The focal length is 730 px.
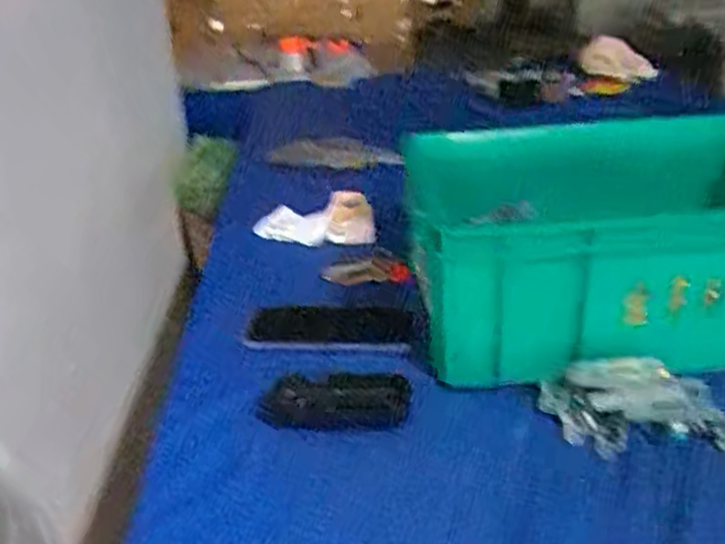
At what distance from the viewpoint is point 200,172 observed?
168.9 cm

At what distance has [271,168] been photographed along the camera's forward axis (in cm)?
114.9

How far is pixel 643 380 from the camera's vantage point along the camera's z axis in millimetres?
557

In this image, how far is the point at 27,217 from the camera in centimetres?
137.5

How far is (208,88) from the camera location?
1916 mm

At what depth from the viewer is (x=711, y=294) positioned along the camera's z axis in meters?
0.588

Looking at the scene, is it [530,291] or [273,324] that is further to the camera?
[273,324]

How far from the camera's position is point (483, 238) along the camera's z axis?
553 mm

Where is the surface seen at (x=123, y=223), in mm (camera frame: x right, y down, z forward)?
(-489, -100, 1493)

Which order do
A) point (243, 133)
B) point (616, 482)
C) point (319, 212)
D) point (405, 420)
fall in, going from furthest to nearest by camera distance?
point (243, 133) > point (319, 212) > point (405, 420) > point (616, 482)

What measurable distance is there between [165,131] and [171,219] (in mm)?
216

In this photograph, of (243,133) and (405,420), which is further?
(243,133)

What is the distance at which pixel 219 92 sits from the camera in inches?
76.67

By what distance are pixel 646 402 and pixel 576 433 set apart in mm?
57

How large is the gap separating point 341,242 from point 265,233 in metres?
0.116

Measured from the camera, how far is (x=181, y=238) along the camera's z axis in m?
1.586

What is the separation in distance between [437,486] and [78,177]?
1281 mm

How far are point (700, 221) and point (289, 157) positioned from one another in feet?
2.281

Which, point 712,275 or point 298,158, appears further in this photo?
point 298,158

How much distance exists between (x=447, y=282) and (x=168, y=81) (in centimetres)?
134.0

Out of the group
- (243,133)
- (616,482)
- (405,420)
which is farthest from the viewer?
(243,133)

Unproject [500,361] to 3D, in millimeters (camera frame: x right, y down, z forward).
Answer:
(121, 78, 642)

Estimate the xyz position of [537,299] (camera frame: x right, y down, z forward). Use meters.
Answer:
(0.141, 0.022, 0.586)
